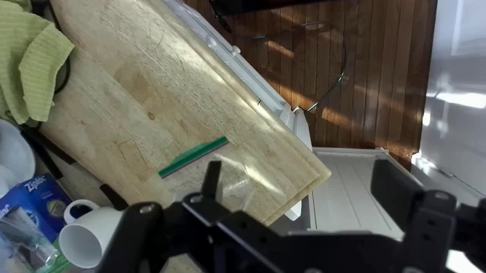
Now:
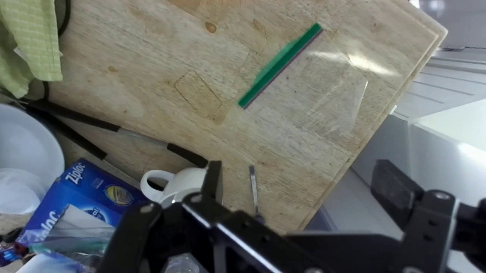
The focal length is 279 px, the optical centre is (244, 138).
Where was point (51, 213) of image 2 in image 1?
[7, 205]
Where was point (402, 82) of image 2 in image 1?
[285, 201]
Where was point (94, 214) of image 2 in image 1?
[30, 217]
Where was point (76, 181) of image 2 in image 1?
[30, 189]
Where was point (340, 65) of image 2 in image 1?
[238, 171]
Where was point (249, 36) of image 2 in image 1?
[175, 130]
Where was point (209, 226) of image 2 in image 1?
on the gripper
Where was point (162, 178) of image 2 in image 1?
[89, 206]
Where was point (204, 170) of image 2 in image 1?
[118, 212]
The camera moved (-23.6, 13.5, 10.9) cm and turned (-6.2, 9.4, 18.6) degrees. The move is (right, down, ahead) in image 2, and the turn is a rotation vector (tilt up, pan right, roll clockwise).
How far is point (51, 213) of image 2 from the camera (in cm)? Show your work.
Match in image 1: (7, 205)
Lens distortion: small
Without the rotation = (7, 205) rotated by (6.2, -9.4, -18.6) degrees = (-37, 271)
Disparity in x = -37 - 51 = -88 px
Pixels from centre = -37 - 244 = -281 px
Depth = (focal length * move right - pixels from centre * move ahead) / disparity = (279 * (-23.6) - (-281) * 10.9) / (-88) = (-6584.4 - (-3062.9)) / (-88) = -3521.5 / (-88) = 40.0 cm
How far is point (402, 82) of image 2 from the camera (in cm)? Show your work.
Match in image 1: (285, 201)
Lens distortion: small
Without the rotation = (285, 201) rotated by (6.2, -9.4, -18.6) degrees = (252, 161)
Disparity in x = 252 - 402 = -150 px
Pixels from centre = 252 - 244 = 8 px
Depth = (focal length * move right - pixels from centre * move ahead) / disparity = (279 * (-23.6) - 8 * 10.9) / (-150) = (-6584.4 - 87.2) / (-150) = -6671.6 / (-150) = 44.5 cm
